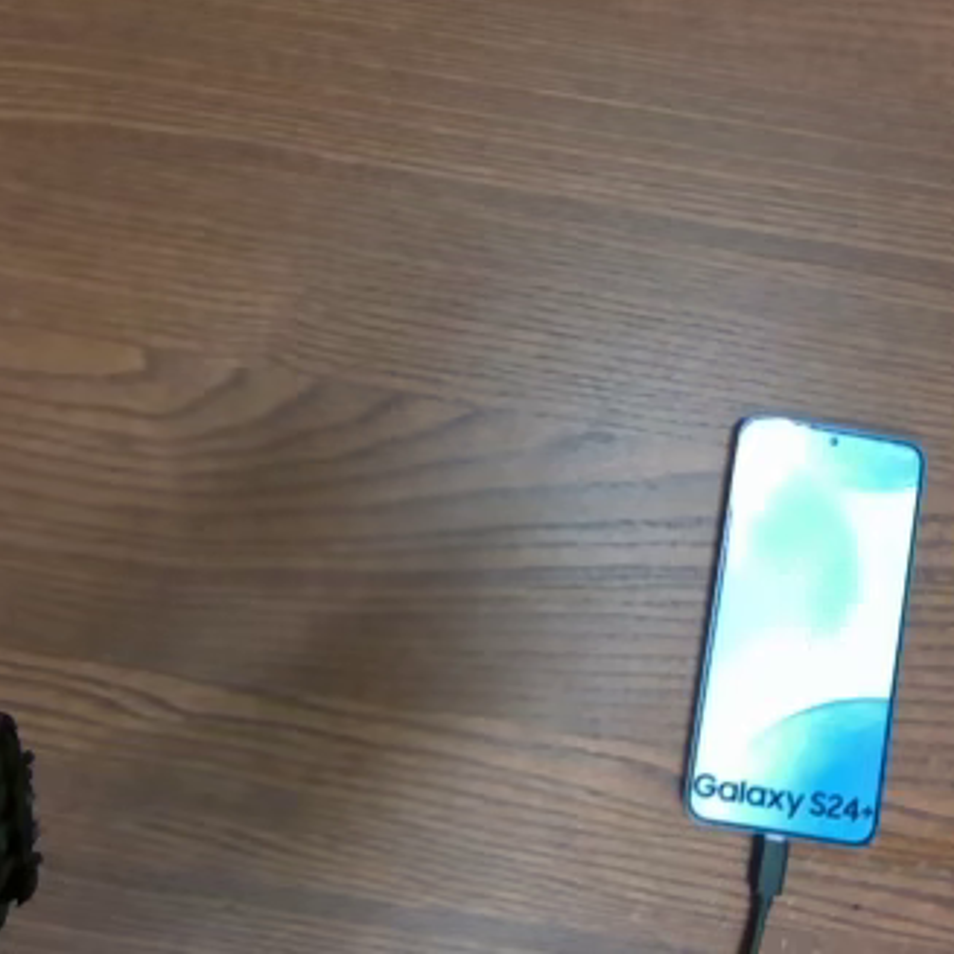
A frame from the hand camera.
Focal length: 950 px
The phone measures 0.074 meters across.
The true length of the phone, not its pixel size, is 0.157 meters.
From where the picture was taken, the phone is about 0.364 meters away.
